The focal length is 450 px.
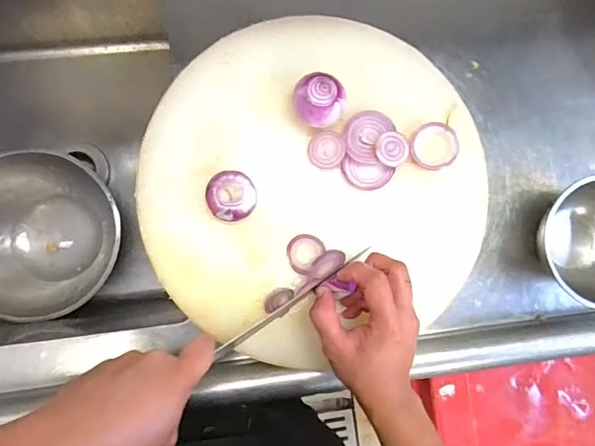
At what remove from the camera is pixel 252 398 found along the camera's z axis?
1.617 ft

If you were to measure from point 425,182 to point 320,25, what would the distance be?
0.20m

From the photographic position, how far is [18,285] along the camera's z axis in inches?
30.87

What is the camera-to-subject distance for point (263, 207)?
18.47 inches

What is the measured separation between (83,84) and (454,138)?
76.6 centimetres

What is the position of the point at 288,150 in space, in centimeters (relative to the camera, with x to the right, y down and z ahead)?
(-1.0, -7.7, 47.9)

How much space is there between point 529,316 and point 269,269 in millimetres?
340

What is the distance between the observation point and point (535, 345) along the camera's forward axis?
1.692ft

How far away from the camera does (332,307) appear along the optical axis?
41.5 centimetres

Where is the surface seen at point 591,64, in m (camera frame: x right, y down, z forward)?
(0.389, -0.209, 0.590)

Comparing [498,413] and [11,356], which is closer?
[11,356]

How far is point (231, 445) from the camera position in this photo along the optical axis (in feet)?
1.49

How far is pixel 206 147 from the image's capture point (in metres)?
0.46

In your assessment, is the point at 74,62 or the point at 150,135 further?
the point at 74,62

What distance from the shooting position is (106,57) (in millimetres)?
901

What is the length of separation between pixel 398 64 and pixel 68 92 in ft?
2.36

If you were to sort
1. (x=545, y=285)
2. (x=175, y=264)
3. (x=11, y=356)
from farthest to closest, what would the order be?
(x=545, y=285)
(x=11, y=356)
(x=175, y=264)

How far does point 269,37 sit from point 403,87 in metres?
0.15

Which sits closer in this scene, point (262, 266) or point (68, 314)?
point (262, 266)

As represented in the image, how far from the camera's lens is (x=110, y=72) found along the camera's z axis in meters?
0.93

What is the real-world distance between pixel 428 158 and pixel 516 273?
0.21 metres

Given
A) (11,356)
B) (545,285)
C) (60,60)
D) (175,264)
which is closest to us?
(175,264)

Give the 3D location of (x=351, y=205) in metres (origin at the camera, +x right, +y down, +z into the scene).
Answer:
(0.057, -0.019, 0.479)
